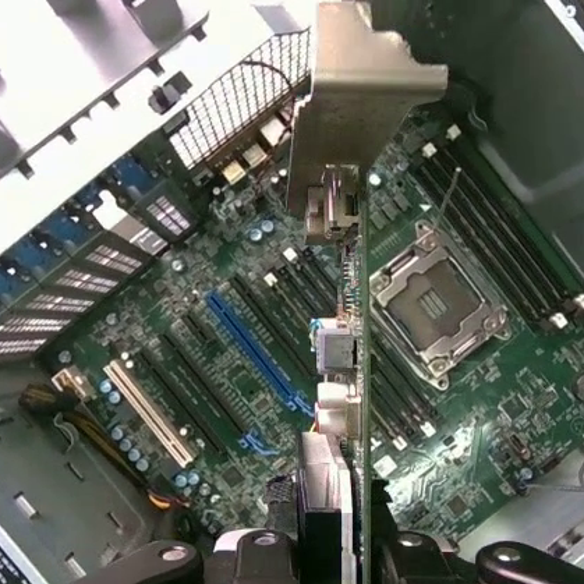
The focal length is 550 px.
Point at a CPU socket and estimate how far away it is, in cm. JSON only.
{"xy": [438, 307], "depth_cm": 37.9}
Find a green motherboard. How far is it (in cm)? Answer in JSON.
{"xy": [208, 331], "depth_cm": 37.7}
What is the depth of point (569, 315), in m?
0.365
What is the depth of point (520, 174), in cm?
36.4
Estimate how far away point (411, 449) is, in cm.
38.1
